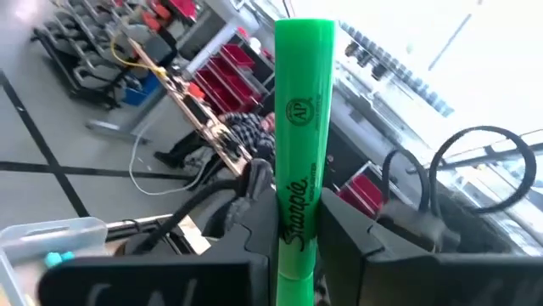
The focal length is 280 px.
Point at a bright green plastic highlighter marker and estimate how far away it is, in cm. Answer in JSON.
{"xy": [304, 35], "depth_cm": 7.2}
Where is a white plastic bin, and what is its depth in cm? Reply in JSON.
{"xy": [74, 235], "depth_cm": 39.6}
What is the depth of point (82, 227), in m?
0.400
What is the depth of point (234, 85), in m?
5.068
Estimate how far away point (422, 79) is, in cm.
368.4
